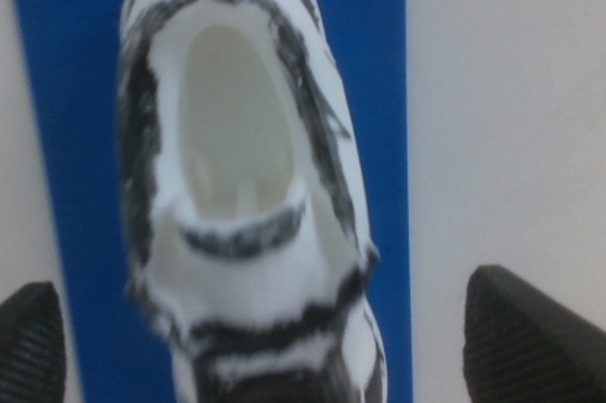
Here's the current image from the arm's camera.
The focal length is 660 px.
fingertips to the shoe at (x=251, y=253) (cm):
1.4
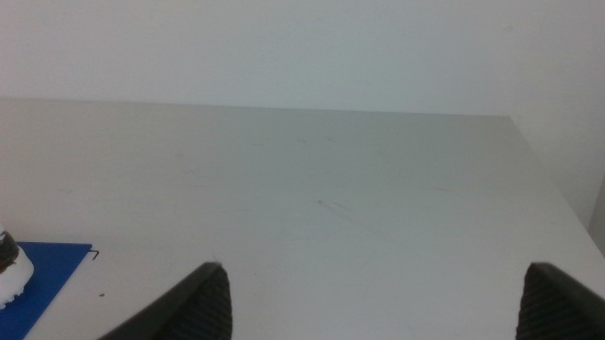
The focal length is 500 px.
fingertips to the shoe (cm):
30.6
